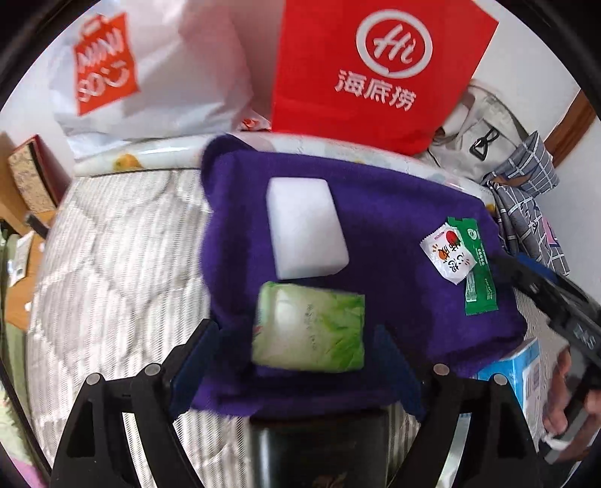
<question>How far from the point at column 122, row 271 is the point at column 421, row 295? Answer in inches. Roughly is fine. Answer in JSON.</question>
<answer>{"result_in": 11}</answer>
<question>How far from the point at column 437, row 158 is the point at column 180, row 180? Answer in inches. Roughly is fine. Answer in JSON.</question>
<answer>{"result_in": 15}</answer>
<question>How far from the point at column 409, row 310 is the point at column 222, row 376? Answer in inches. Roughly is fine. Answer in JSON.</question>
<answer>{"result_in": 6}</answer>
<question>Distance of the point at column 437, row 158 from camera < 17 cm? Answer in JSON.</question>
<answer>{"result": false}</answer>
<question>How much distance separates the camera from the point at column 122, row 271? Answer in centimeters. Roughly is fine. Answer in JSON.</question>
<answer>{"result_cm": 16}</answer>
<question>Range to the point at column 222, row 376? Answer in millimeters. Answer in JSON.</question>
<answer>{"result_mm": 120}</answer>
